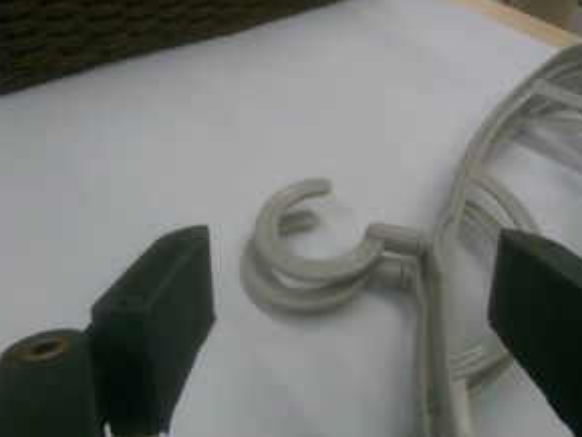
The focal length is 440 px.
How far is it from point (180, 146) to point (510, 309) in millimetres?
235

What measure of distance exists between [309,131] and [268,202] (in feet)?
0.298

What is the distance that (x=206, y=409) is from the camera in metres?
0.174

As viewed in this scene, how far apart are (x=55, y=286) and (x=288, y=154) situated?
150mm

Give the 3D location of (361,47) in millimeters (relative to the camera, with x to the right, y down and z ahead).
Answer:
(62, -149, 380)

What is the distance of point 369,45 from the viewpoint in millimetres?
382

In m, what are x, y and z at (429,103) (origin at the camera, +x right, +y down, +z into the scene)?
(0.104, -0.086, 0.324)

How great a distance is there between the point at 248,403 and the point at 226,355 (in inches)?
0.91

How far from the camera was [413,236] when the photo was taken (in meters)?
0.198

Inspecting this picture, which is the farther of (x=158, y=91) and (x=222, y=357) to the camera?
(x=158, y=91)

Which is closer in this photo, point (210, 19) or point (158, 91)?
point (158, 91)

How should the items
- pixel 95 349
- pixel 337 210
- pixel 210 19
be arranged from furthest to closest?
pixel 210 19, pixel 337 210, pixel 95 349

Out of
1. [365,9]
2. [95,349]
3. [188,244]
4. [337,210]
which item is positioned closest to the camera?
[95,349]

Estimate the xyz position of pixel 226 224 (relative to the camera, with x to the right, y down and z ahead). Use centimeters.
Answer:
(-3.5, 0.3, 24.0)

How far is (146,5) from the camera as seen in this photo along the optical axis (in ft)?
1.103

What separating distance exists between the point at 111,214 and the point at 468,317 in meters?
0.192

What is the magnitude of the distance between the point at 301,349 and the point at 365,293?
0.141 feet

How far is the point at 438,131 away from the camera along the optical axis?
300mm

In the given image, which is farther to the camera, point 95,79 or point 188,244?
point 95,79

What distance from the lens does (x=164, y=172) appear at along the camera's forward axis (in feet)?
0.876

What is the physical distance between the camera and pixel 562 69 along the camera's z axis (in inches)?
11.70

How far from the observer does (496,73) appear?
0.356 m

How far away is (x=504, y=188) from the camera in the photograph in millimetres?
232
